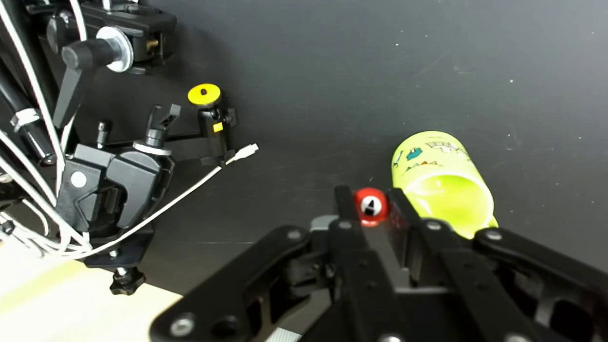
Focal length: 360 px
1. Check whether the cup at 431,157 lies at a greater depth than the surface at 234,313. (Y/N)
Y
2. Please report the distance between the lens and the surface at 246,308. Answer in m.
About 0.09m
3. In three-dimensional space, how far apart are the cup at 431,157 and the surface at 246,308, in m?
About 0.29m
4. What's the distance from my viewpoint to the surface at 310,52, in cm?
About 38cm
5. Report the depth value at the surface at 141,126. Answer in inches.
About 18in
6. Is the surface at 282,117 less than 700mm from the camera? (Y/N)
Y
